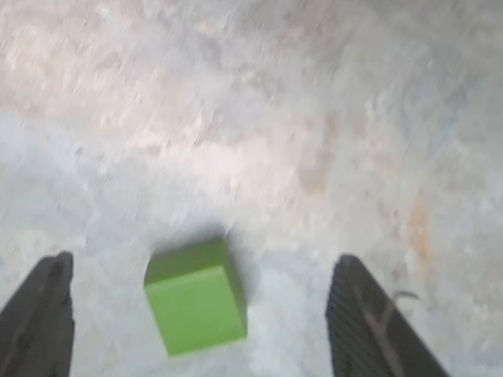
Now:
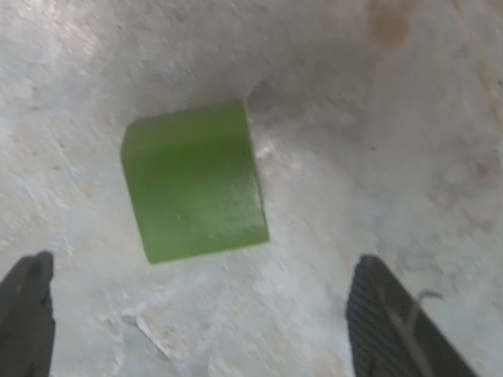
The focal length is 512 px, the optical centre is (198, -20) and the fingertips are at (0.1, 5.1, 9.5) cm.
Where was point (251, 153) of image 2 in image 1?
[233, 273]
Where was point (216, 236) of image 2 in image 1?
[216, 332]
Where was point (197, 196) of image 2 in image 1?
[199, 303]
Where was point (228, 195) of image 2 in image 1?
[220, 301]
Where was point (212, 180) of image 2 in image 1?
[208, 291]
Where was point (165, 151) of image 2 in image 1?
[175, 274]
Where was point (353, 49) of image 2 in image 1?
[292, 198]
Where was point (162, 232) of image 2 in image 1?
[177, 331]
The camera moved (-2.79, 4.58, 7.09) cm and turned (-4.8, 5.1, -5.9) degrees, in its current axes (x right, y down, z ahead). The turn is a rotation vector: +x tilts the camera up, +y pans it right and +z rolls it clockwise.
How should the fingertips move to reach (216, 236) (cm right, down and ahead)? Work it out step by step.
Same point in image 1: (216, 332)
Lens distortion: small
Without the rotation = (216, 332) rotated by (4.8, -5.1, 5.9) degrees = (138, 271)
Shift in x = 138 - 216 = -78 px
Pixels from centre = 138 - 198 = -60 px
Depth = (focal length * move right - pixels from centre * move ahead) / shift = (512 * (-2.79) - (-60) * 7.09) / (-78) = (-1428.48 - (-425.4)) / (-78) = -1003.08 / (-78) = 12.9 cm
Right of the camera ~ 0.5 cm
Down from the camera ~ 6.0 cm
From the fingertips = (right, down, depth) - fingertips = (0.5, 6.0, 12.9) - (0.1, 5.1, 9.5) = (0.4, 0.9, 3.4) cm
Between the fingers? no
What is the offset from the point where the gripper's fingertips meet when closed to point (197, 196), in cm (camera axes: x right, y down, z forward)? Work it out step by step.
Same point in image 1: (199, 303)
Lens distortion: small
Without the rotation = (199, 303) rotated by (4.8, -5.1, 5.9) degrees = (125, 244)
Shift in x = 125 - 197 = -72 px
Pixels from centre = 125 - 198 = -73 px
Depth = (focal length * move right - pixels from centre * move ahead) / shift = (512 * (-2.79) - (-73) * 7.09) / (-72) = (-1428.48 - (-517.57)) / (-72) = -910.91 / (-72) = 12.7 cm
Right of the camera ~ 0.0 cm
Down from the camera ~ 5.0 cm
From the fingertips = (right, down, depth) - fingertips = (0.0, 5.0, 12.7) - (0.1, 5.1, 9.5) = (-0.1, -0.1, 3.2) cm
Between the fingers? no
